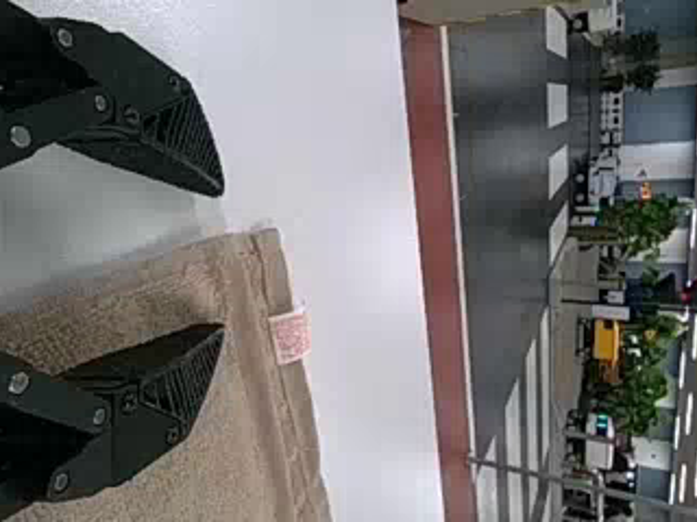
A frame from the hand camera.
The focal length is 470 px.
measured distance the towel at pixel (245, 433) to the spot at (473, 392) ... 11 feet.
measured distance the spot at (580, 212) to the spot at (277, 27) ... 30 feet.
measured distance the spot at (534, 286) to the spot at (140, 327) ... 18 feet.
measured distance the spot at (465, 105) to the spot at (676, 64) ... 38 feet.
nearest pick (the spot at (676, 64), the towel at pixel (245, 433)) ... The towel at pixel (245, 433).
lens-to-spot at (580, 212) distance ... 27 feet.
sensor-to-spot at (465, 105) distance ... 10 feet.
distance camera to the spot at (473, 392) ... 11 feet.
